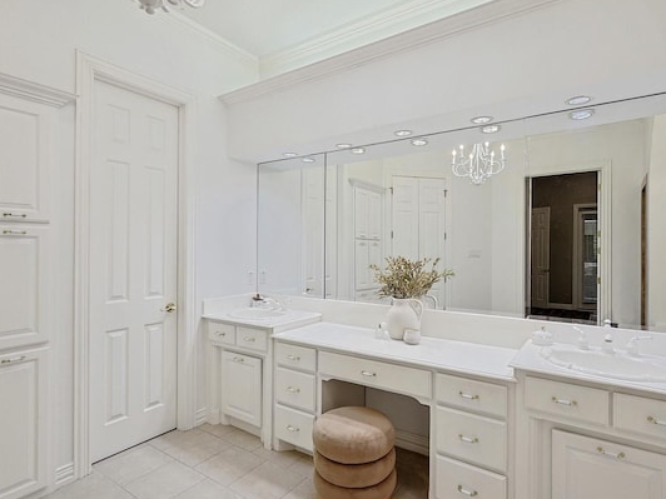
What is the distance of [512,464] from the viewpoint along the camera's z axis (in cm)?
166

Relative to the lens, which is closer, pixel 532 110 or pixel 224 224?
pixel 532 110

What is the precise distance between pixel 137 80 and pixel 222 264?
58.0 inches

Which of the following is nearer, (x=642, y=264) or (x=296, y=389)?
(x=642, y=264)

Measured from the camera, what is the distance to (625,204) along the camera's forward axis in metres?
1.98

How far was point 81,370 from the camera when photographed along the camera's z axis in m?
2.35

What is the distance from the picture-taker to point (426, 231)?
2674 millimetres

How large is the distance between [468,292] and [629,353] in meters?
0.91

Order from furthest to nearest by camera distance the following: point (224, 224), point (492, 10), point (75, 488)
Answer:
point (224, 224) → point (75, 488) → point (492, 10)

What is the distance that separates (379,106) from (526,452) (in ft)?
6.66

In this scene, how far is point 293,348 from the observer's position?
8.06ft

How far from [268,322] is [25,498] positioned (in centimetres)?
157

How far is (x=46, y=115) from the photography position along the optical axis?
2.15 metres

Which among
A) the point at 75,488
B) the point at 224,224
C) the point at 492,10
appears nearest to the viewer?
the point at 492,10

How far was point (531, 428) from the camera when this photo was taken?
162 centimetres

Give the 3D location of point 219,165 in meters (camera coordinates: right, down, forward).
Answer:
(-0.95, -0.71, 3.22)

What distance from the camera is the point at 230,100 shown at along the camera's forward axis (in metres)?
3.19

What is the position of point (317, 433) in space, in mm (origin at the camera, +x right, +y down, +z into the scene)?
(-78, 969, 1967)

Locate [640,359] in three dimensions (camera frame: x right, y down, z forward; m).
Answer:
(1.45, 0.52, 1.68)

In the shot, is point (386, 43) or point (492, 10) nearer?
point (492, 10)

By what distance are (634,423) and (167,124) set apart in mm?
3308

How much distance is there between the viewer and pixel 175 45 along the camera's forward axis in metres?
2.88

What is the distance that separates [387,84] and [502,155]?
0.86 metres
